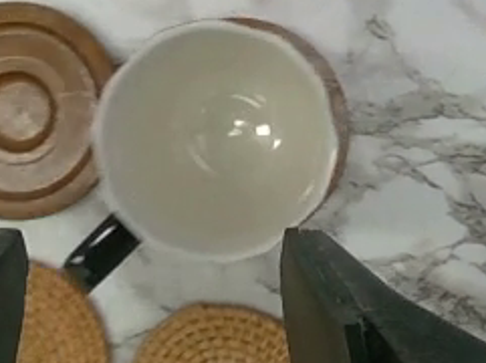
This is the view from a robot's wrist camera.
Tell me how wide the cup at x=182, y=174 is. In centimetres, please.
Roughly 8.3 cm

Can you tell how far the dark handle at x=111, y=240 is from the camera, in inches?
Roughly 11.4 in

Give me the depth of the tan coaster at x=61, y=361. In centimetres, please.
Roughly 40.1 cm

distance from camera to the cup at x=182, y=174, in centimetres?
Roughly 31.3 cm

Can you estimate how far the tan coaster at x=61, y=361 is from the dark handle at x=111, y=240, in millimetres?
Roughly 138 mm

